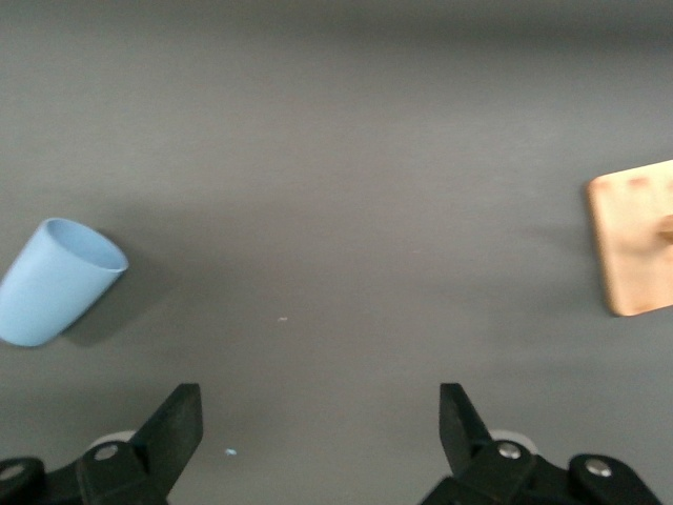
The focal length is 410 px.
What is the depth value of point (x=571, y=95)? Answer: 0.455 m.
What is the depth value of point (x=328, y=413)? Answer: 0.431 m.
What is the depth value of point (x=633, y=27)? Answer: 0.461 m.
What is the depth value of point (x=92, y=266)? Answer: 0.357 m.
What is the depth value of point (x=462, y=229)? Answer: 0.444 m.
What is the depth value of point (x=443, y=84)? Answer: 0.444 m.
